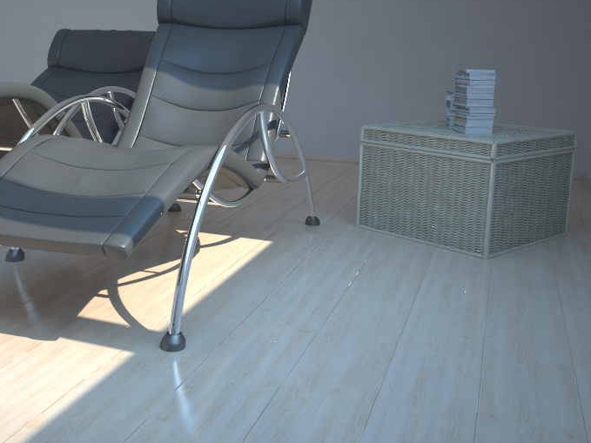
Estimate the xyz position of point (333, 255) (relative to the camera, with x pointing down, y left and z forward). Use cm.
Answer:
(15, -16, 336)

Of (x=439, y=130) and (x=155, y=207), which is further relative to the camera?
(x=439, y=130)

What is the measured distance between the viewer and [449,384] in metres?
2.15

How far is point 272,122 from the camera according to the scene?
10.6ft

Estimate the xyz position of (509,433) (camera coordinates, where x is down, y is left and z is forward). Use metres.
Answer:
(0.50, -0.50, 1.89)

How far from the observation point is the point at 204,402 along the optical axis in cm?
196

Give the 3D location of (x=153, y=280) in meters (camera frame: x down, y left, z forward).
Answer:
(0.22, 0.54, 2.91)

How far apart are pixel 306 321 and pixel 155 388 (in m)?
0.68

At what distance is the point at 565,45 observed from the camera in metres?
5.42

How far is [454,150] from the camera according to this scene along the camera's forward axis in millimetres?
3439

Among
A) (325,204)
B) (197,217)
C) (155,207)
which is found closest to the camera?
(155,207)

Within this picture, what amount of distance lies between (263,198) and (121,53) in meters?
1.17

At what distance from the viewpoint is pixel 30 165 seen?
248 centimetres

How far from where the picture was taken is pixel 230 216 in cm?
403

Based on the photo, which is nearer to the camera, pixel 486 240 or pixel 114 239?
pixel 114 239

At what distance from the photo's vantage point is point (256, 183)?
3037 millimetres

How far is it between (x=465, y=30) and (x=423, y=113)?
663mm

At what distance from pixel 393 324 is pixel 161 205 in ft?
2.87

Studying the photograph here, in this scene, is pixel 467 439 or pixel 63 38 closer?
pixel 467 439

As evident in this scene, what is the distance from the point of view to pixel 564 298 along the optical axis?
2.92 m

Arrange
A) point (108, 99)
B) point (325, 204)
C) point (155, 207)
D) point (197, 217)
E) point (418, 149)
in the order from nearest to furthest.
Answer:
point (155, 207) → point (197, 217) → point (108, 99) → point (418, 149) → point (325, 204)

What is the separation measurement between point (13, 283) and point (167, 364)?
0.94 m

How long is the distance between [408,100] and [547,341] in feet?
11.6
